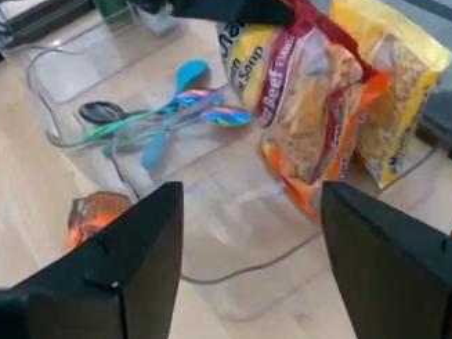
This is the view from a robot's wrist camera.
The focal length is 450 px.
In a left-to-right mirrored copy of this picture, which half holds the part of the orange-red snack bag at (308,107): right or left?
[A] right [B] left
[B]
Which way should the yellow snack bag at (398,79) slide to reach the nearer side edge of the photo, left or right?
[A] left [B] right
[B]
